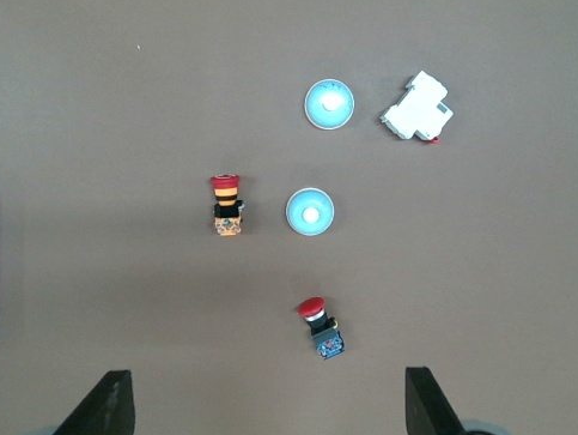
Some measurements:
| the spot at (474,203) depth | 624mm |
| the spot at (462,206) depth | 625mm |
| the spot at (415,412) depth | 137mm |
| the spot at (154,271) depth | 645mm |
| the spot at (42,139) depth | 620mm |
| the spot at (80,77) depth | 607mm |
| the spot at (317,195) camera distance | 611mm |
